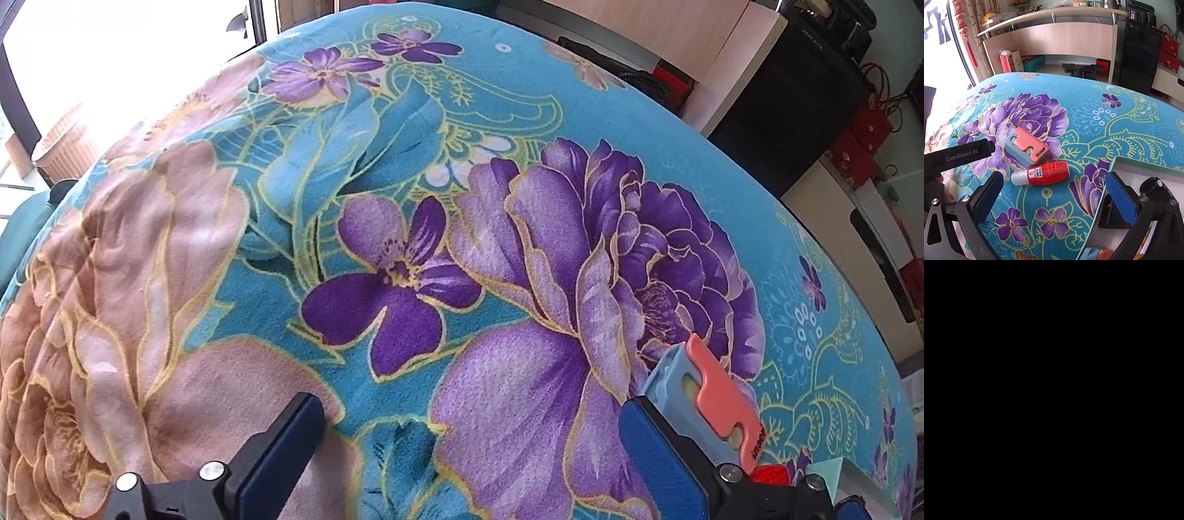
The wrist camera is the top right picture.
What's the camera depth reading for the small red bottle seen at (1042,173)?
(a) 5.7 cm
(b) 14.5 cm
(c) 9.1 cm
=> (b)
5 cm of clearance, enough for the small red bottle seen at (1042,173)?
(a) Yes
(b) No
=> (a)
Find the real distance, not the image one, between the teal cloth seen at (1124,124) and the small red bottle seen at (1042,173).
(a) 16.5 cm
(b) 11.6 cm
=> (a)
